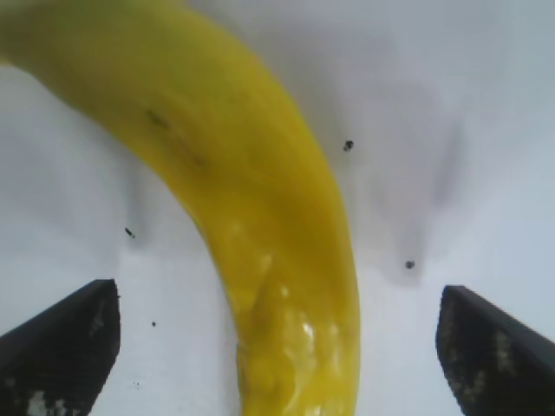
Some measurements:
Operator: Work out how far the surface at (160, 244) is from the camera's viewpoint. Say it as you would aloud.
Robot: five inches
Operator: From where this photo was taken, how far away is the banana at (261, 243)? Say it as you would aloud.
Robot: four inches
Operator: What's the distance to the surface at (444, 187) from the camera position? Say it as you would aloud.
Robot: five inches
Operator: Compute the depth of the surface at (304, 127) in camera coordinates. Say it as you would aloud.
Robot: four inches
